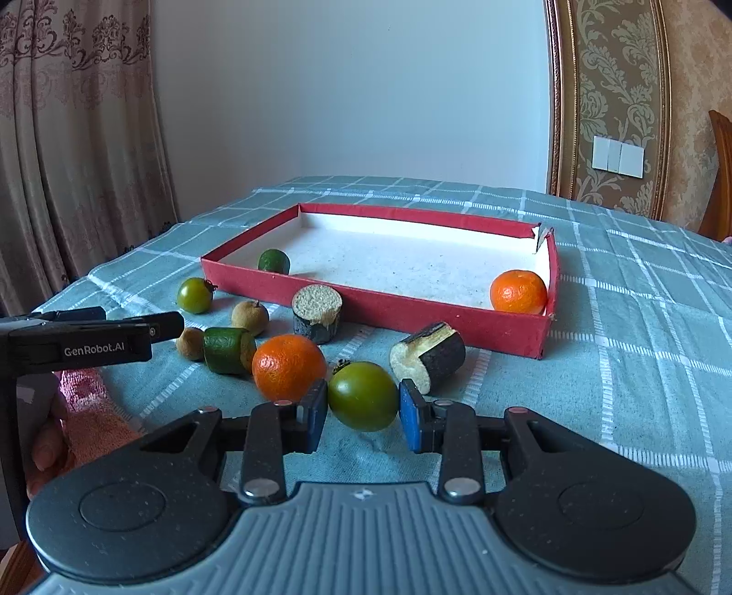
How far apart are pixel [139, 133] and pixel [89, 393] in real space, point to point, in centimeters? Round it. 113 cm
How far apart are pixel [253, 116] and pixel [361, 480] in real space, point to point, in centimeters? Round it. 106 cm
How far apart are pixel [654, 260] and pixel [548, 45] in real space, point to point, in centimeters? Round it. 64 cm
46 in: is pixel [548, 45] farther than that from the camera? no
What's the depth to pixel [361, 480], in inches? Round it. 6 in
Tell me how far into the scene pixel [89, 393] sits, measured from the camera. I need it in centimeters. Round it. 19 cm
